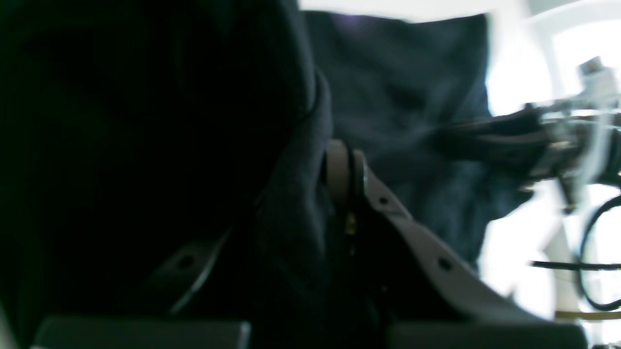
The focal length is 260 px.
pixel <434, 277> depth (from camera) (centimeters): 6.0
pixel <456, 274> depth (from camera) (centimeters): 6.1
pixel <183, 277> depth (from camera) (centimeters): 5.8
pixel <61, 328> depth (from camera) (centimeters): 3.9
